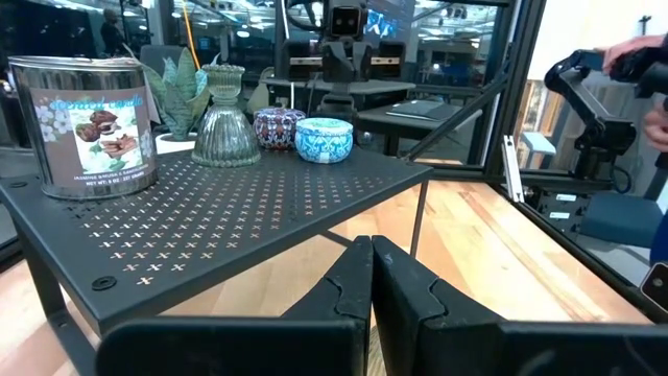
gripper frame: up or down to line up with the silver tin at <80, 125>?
Go up.
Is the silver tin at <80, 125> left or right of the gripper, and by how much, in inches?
Just about 7.0 in to the left.
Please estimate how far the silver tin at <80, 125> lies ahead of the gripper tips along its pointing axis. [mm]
That'd be 123 mm.
